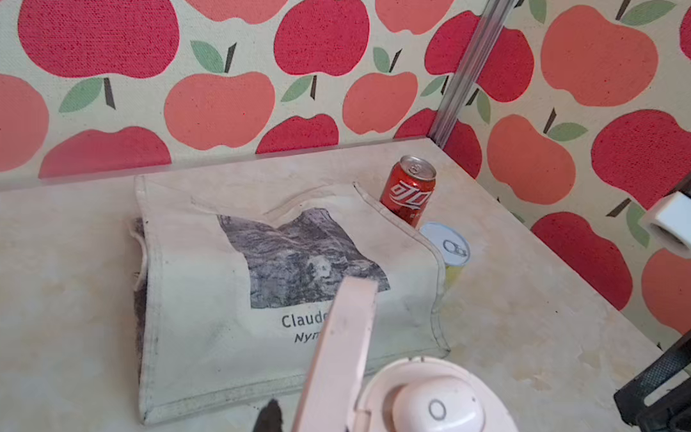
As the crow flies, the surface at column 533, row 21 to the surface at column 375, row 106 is 0.327 meters.
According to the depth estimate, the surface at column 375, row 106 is 0.874 meters from the camera.
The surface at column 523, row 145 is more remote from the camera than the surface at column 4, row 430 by 0.545 meters.
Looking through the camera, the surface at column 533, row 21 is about 0.833 meters away.
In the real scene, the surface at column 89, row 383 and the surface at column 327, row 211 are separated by 0.340 meters, point to point.
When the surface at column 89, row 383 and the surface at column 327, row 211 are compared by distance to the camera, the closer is the surface at column 89, row 383.
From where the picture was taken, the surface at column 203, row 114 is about 0.655 meters away.
